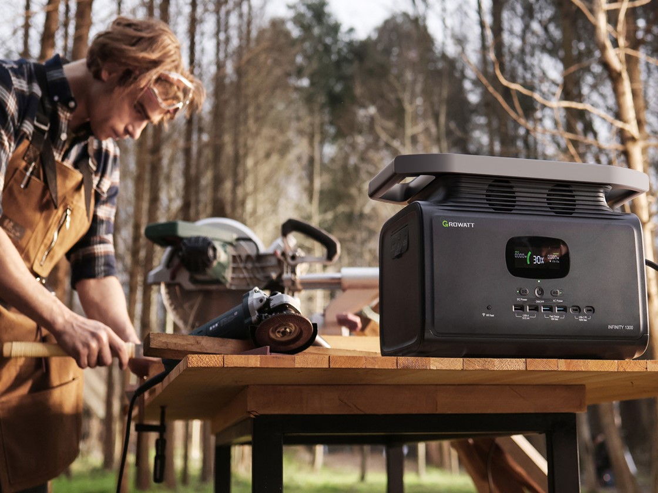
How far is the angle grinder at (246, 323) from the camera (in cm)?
145.3
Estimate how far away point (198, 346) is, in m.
1.458
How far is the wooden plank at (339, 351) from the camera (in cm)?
159.8
